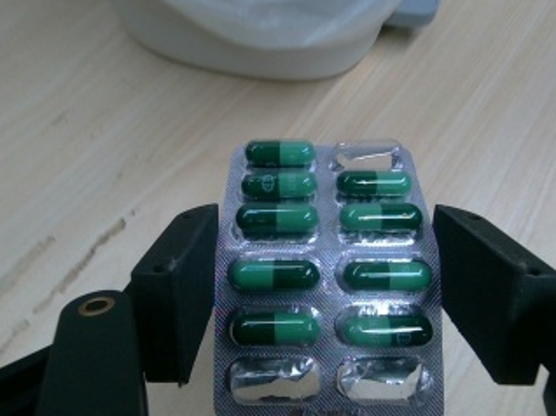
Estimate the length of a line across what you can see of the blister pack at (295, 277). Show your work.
Physical size ≈ 5.0 cm
Opposite edges: (215, 277), (437, 277)
Size in pixels = 437 - 215 = 222 px
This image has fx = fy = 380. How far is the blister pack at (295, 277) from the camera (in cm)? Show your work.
Depth = focal length · physical size / size in pixels = 380 · 5.0 / 222 = 8.6 cm
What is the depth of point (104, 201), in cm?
20.8
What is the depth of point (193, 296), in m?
0.07
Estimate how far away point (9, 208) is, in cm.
20.6
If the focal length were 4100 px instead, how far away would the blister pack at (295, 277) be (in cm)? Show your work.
Depth = focal length · physical size / size in pixels = 4100 · 5.0 / 222 = 92.3 cm
